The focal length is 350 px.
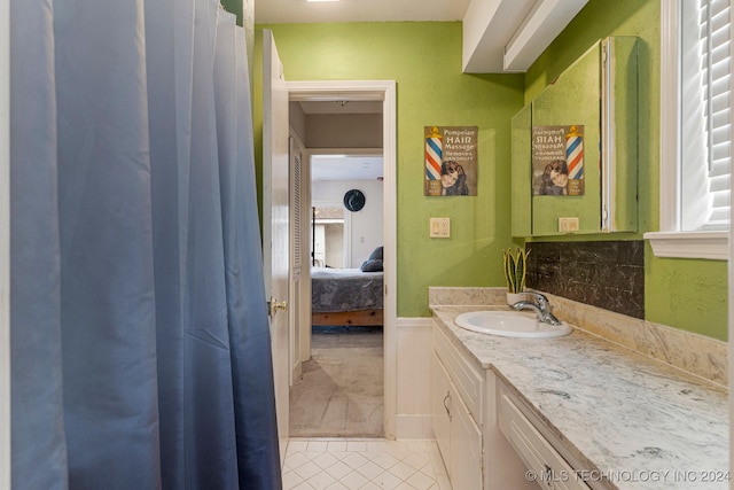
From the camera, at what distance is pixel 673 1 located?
1.07 metres

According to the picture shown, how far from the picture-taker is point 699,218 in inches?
41.1

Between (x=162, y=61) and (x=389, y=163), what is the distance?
1.51 meters

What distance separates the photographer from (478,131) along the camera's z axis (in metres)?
2.12

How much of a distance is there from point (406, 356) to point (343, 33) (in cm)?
200

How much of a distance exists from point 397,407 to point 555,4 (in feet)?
7.20

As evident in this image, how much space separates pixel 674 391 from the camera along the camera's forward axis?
896 mm

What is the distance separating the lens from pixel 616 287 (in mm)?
1337

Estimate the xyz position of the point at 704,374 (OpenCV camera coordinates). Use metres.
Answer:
(0.94, 0.36, 0.97)

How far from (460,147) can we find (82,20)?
191 centimetres

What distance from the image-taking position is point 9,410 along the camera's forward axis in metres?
0.38

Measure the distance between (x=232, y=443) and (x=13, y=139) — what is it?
2.43 feet

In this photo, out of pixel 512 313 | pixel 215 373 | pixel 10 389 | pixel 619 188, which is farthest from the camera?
pixel 512 313

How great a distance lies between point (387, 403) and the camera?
2.14 m

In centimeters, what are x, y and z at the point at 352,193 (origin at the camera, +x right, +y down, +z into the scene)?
(-31, -113, 764)

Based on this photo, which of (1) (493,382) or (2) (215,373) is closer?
(2) (215,373)

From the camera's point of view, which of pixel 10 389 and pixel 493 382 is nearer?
pixel 10 389

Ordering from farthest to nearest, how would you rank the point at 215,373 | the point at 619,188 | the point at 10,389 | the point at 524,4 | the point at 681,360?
the point at 524,4 → the point at 619,188 → the point at 681,360 → the point at 215,373 → the point at 10,389

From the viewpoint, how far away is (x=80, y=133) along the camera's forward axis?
19.6 inches

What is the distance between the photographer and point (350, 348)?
4062 mm

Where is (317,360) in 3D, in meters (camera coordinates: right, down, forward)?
(-0.51, 1.19, 3.60)

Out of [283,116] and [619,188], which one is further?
[283,116]

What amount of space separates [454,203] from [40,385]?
199 cm
